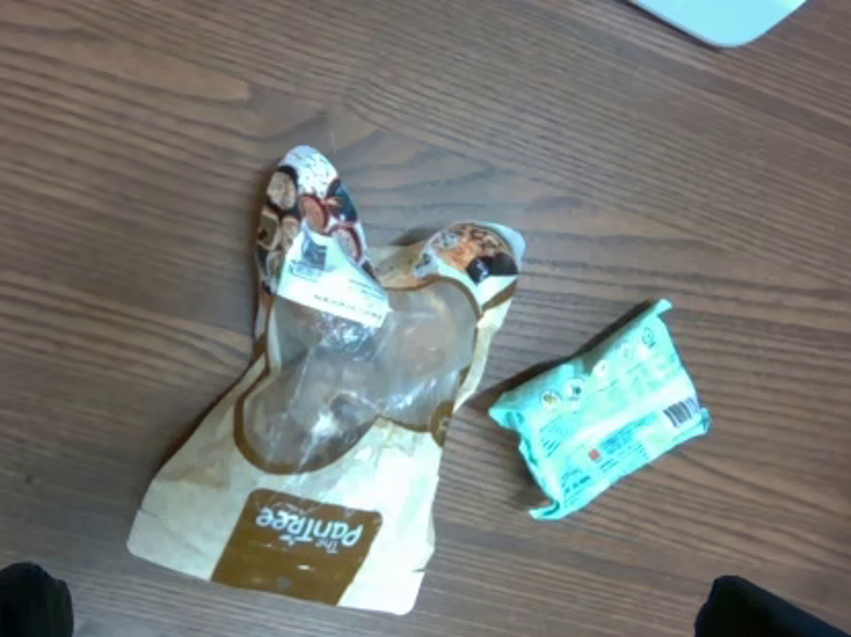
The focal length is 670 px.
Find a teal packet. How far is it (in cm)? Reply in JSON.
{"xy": [605, 410], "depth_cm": 35.1}
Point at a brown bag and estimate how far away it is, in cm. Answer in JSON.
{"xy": [290, 494], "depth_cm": 31.0}
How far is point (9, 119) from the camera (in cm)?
31.4
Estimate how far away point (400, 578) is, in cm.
35.4
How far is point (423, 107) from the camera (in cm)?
34.8
